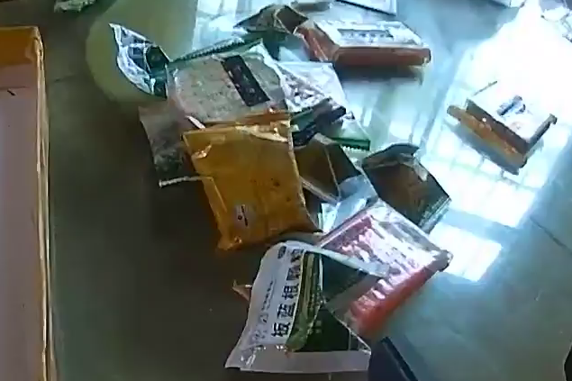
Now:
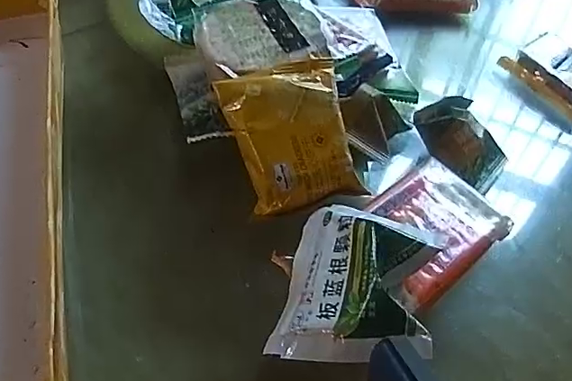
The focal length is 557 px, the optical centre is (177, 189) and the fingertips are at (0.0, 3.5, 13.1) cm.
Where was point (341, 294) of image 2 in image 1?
[292, 316]
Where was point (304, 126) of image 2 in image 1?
[263, 172]
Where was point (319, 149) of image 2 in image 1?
[275, 191]
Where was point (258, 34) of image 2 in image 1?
[223, 89]
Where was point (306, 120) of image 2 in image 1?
[265, 166]
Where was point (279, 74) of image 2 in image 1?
[241, 125]
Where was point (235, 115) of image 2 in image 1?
[202, 162]
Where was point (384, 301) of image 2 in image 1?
[329, 321]
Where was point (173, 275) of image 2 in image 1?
[144, 303]
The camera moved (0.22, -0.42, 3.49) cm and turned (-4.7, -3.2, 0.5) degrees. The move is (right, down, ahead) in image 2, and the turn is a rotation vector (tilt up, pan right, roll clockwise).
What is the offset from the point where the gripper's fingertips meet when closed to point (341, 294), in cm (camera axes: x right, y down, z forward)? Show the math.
In image 1: (292, 316)
Lens distortion: small
Without the rotation = (292, 316) rotated by (4.7, 3.2, -0.5) degrees = (324, 269)
Shift in y = 269 - 294 = -25 px
Pixels from centre = 269 - 189 = 80 px
Depth = (focal length * move down - pixels from centre * move ahead) / shift = (557 * (-0.42) - 80 * 3.49) / (-25) = (-233.94 - 279.2) / (-25) = -513.14 / (-25) = 20.5 cm
Right of the camera ~ 6.3 cm
Down from the camera ~ 4.0 cm
Offset = (right, down, depth) - fingertips = (6.3, 4.0, 20.5) - (0.0, 3.5, 13.1) = (6.3, 0.5, 7.4) cm
Between the fingers? no
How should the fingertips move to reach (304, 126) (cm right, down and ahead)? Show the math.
In image 1: (263, 172)
Lens distortion: small
Without the rotation = (263, 172) rotated by (4.7, 3.2, -0.5) degrees = (295, 125)
Shift in x = 295 - 304 = -9 px, too small to triangulate
Depth by eye ~ 25.6 cm
Right of the camera ~ 6.0 cm
Down from the camera ~ -3.0 cm
Offset = (right, down, depth) - fingertips = (6.0, -3.0, 25.6) - (0.0, 3.5, 13.1) = (6.0, -6.5, 12.5) cm
Between the fingers? no
